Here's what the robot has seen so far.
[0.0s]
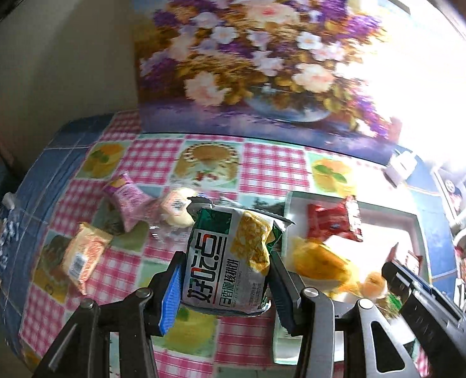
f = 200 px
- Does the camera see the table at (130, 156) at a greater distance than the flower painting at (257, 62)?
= yes
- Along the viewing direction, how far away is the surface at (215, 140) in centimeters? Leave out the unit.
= 38.5
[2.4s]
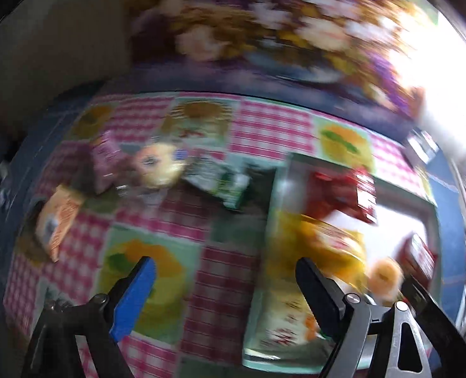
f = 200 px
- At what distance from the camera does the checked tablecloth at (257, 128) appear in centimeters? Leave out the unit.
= 28.1
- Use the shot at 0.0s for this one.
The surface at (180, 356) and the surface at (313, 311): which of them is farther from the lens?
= surface at (180, 356)
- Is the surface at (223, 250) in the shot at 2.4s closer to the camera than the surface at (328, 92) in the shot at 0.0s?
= yes
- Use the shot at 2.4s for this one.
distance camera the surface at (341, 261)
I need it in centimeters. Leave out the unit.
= 14.5
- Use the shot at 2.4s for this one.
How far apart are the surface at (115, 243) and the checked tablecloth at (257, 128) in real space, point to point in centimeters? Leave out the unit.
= 25.2
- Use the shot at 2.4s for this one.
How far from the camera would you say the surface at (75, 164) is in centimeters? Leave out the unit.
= 25.8
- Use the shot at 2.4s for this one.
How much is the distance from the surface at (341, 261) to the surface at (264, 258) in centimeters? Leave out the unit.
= 7.1
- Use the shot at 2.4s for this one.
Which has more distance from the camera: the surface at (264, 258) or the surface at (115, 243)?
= surface at (115, 243)
